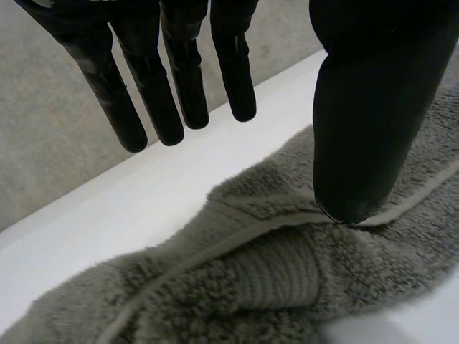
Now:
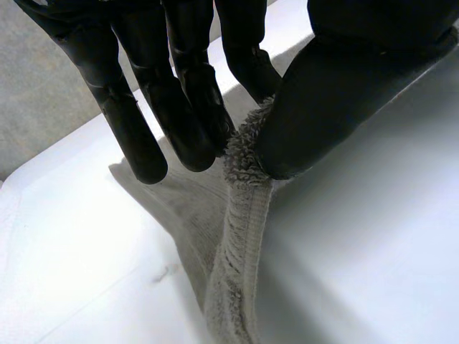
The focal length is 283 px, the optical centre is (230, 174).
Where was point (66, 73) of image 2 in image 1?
[73, 129]
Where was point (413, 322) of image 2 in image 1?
out of view
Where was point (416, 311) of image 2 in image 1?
out of view
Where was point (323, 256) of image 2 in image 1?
out of view
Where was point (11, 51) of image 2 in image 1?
[20, 107]
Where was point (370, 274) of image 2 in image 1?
out of view
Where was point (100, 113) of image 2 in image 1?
[104, 172]
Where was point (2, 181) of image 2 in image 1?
out of view
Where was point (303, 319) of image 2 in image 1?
out of view
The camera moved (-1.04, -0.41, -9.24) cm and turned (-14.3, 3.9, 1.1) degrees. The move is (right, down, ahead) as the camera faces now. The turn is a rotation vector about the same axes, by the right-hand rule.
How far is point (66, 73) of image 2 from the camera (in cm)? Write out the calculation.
Match in image 1: (73, 129)
Lens distortion: small
Corrected for the turn = (73, 129) rotated by (14.3, -3.9, -1.1) degrees = (32, 52)
Parallax in x = 32 - 66 = -34 px
Pixels from centre = 32 - 230 = -198 px
Depth = (focal length × move right - pixels from centre × move ahead) / parallax = (283 × (-1.04) - (-198) × (-9.24)) / (-34) = (-294.32 - 1829.52) / (-34) = -2123.84 / (-34) = 62.5 cm
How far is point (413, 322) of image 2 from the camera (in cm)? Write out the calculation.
Match in image 1: out of view, so can't triangulate
Depth by eye ≈ 16.2 cm
